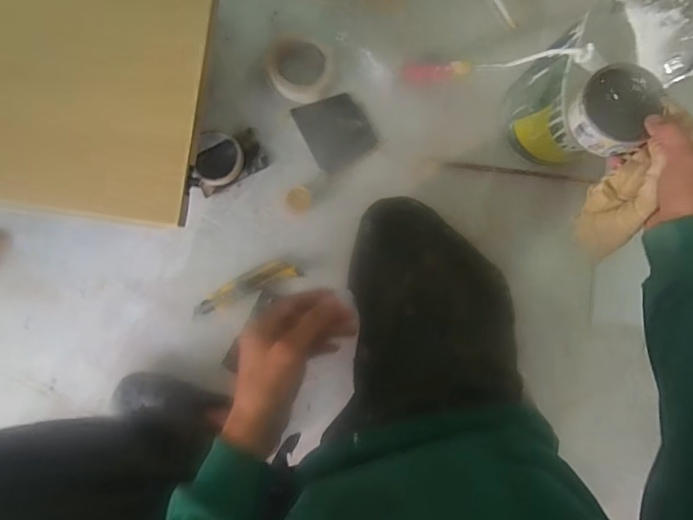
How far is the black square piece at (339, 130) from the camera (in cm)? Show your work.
Edges: (318, 100), (352, 164)
Real size across the line of sight ~ 12.1 cm
Size in the image = sqrt((352 - 318)**2 + (164 - 100)**2) = 72 px
Focal length ~ 490 px
Depth = focal length * real size / size in the image = 490 * 12.1 / 72 = 82.3 cm
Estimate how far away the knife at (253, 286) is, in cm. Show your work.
Edges: (193, 310), (300, 264)
Real size across the line of sight ~ 18.7 cm
Size in the image = sqrt((300 - 193)**2 + (310 - 264)**2) = 116 px
Depth = focal length * real size / size in the image = 490 * 18.7 / 116 = 79.0 cm
